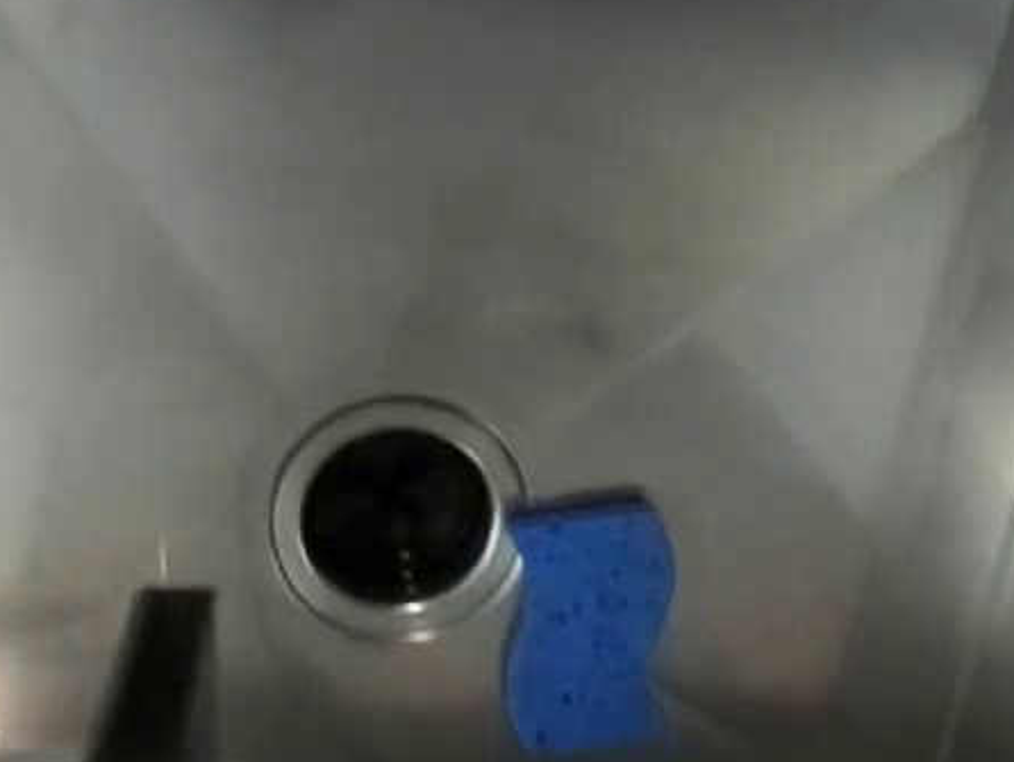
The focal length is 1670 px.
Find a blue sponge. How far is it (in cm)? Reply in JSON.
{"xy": [587, 624], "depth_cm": 76.0}
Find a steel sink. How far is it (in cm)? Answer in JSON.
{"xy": [703, 110], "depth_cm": 69.8}
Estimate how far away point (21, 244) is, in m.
0.705
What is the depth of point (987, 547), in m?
0.769
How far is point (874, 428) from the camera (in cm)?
74.8
